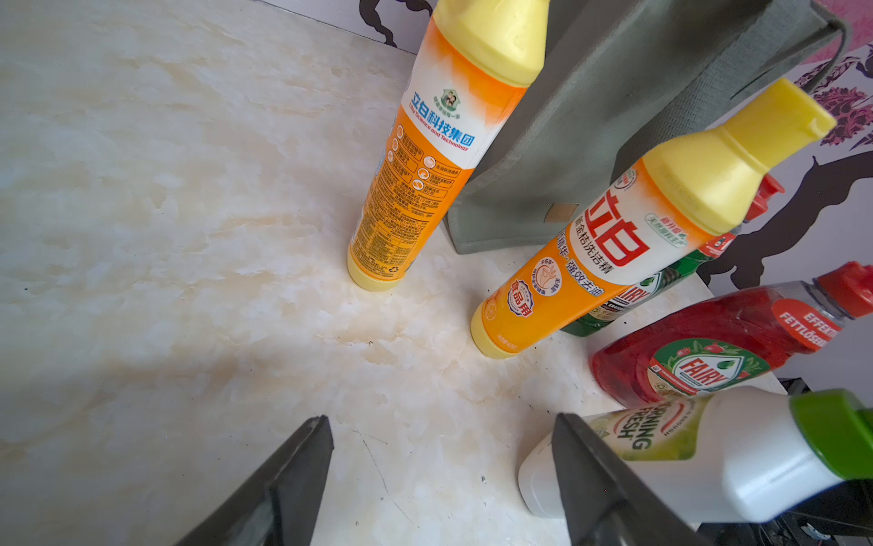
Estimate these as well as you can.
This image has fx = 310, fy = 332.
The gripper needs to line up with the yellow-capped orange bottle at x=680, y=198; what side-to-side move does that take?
In the left-right direction, the yellow-capped orange bottle at x=680, y=198 is displaced from the claw by 4.4 in right.
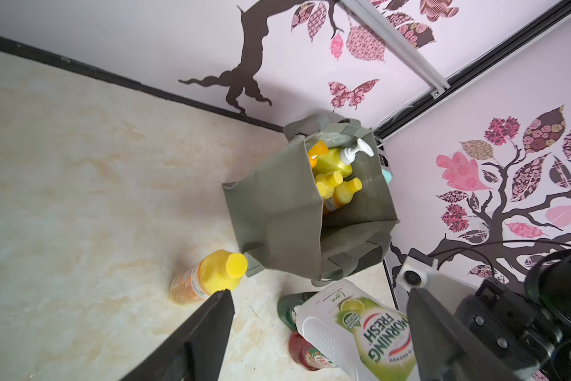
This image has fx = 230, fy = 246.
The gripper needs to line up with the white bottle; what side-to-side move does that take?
In the left-right direction, the white bottle is displaced from the claw by 1.6 in right.
